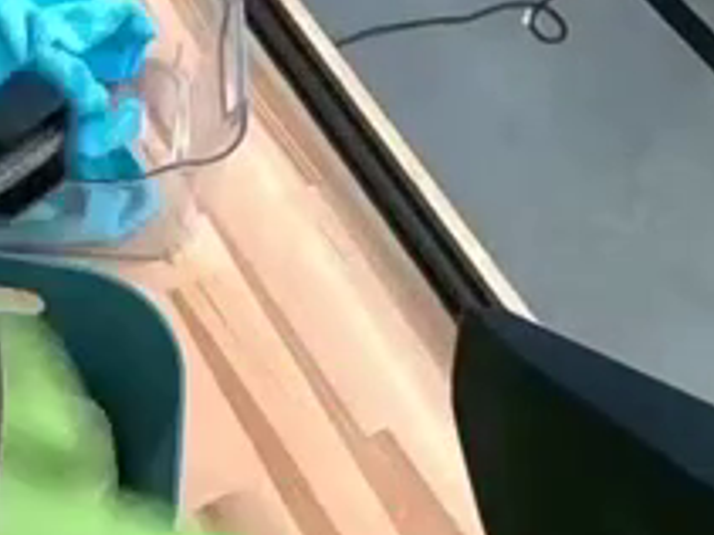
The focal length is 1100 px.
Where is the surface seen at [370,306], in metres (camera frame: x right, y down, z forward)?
(0.005, 0.021, 0.637)

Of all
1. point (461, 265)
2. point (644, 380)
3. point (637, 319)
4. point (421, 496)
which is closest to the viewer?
point (644, 380)

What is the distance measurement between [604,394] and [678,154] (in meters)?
1.983

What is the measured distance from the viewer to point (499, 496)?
10.1cm

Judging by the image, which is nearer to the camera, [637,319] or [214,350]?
[214,350]

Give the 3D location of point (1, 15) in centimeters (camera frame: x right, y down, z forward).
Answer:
(-18.4, -13.1, 54.3)

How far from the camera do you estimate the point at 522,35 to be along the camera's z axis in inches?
80.49

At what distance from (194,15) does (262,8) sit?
0.149ft

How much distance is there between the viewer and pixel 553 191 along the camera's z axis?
1873 millimetres

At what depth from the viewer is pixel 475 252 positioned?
66.4 centimetres

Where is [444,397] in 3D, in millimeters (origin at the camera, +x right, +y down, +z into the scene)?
(44, 69, 620)

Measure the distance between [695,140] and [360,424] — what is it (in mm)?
1558

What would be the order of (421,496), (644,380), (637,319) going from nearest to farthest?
(644,380), (421,496), (637,319)

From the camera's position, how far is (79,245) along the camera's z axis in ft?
1.964

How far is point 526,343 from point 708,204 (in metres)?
1.935

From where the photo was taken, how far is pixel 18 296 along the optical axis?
0.464m

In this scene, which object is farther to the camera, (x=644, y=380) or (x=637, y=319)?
(x=637, y=319)

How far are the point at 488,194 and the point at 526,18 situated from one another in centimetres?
42.7

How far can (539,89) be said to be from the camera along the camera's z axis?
6.511 ft

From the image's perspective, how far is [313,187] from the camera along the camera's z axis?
667mm

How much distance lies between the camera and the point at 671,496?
7.7cm

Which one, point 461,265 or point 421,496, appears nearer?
point 421,496

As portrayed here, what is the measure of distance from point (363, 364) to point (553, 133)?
1390 mm
